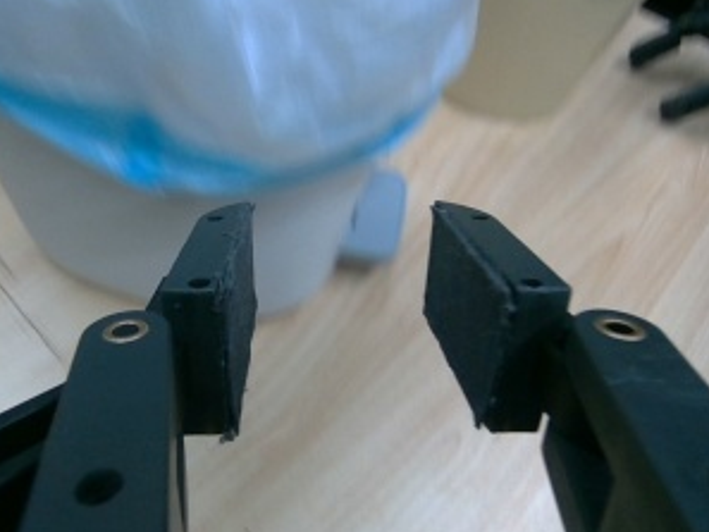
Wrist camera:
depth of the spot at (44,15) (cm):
11.1
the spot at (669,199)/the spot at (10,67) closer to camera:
spot at (10,67)
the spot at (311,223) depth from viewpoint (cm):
22.4
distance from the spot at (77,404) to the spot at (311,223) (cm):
17.0
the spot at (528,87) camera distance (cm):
39.7
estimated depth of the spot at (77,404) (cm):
5.8
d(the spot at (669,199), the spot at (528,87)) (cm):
13.6
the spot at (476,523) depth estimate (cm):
24.2
